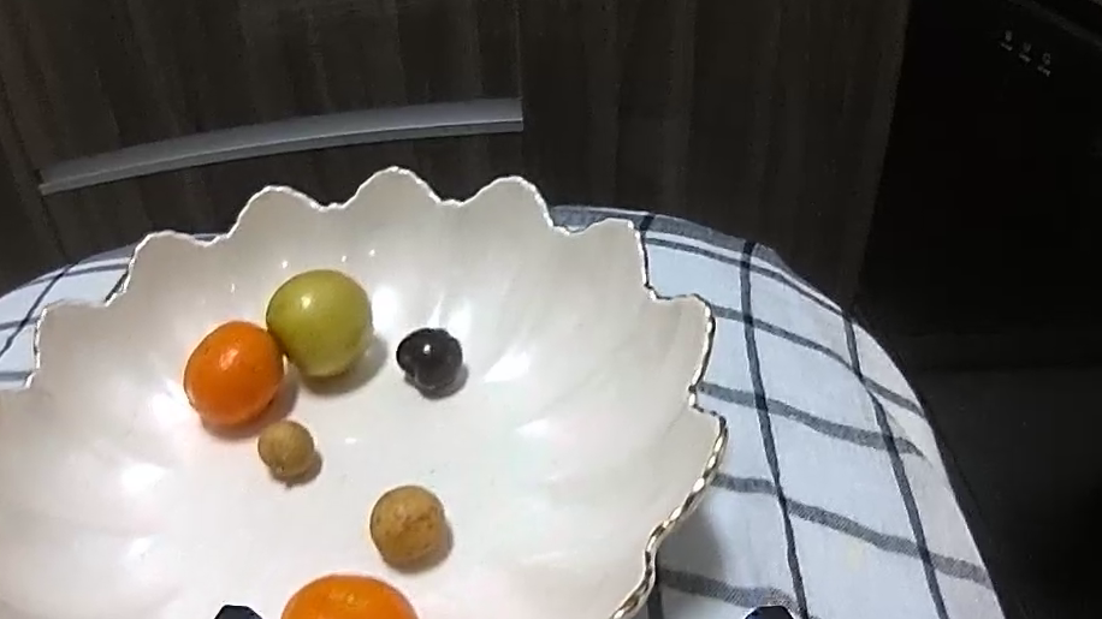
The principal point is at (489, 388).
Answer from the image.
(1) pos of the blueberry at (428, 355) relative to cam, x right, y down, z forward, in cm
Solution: (-3.1, -2.3, 30.7)
